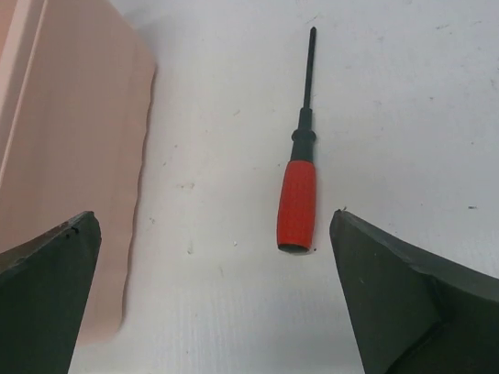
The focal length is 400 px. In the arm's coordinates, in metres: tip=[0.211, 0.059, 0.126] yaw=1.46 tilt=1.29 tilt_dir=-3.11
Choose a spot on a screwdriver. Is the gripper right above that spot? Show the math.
Screwdriver: at (298, 186)
Where the gripper would land: (302, 263)
Error right in the image ≈ 0.005 m
Error up in the image ≈ 0.045 m
Image right, in the arm's axes = (cos(yaw), sin(yaw)) = (cos(1.46), sin(1.46)) = (0.111, 0.994)
Image up, in the arm's axes = (-sin(yaw), cos(yaw)) = (-0.994, 0.111)
Move = error right × image right + error up × image up = 0.005 × (0.111, 0.994) + 0.045 × (-0.994, 0.111) = (-0.044, 0.010) m
Goal = tip + move = (0.211, 0.059) + (-0.044, 0.010) = (0.167, 0.069) m
Length of the move = √((-0.044)² + 0.010²) = 0.045 m
Lined up (within 0.02 m)? 0.045 ≥ 0.02, so no
